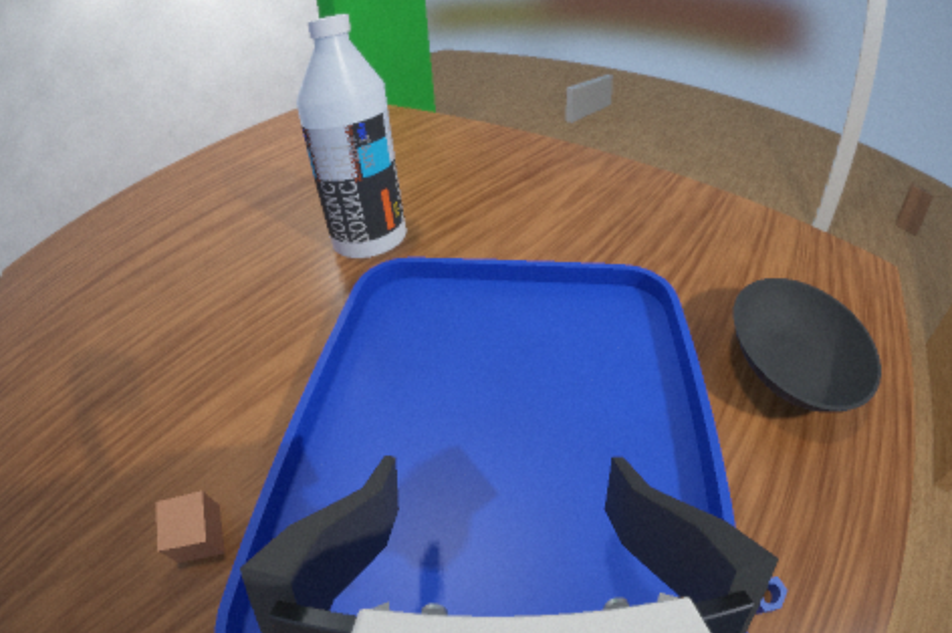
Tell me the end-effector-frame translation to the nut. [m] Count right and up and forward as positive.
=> 0.127, -0.069, -0.017
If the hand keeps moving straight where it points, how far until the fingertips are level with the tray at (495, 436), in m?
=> 0.073
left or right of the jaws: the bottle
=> left
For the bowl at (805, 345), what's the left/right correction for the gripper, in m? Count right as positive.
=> 0.220
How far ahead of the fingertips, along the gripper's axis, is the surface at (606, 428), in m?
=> 0.073
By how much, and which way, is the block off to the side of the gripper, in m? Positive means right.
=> -0.149
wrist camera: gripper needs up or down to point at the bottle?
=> up
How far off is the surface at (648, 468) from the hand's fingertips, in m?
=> 0.094
